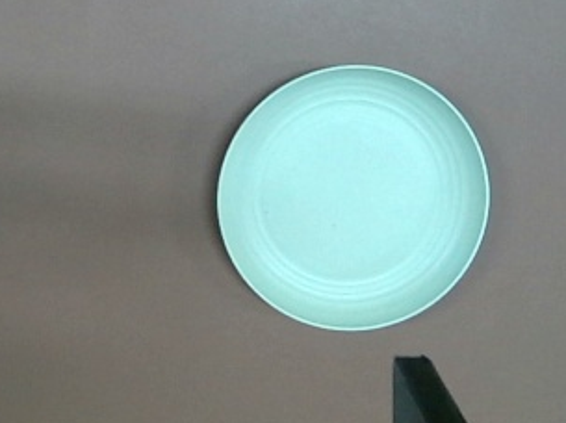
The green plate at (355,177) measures 22.4 centimetres across.
